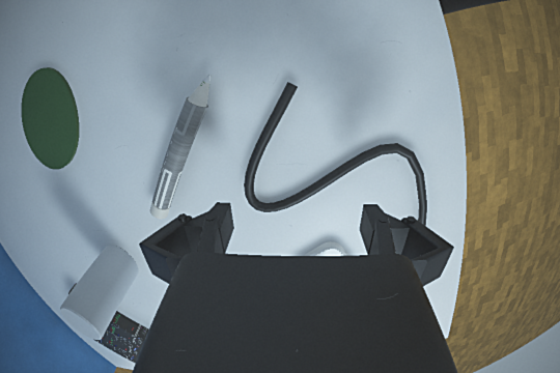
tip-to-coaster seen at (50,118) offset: left: 21.1 centimeters, up: 6.6 centimeters, forward: 3.6 centimeters
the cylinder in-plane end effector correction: left: 16.4 centimeters, down: 7.1 centimeters
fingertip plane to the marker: 2.5 centimeters
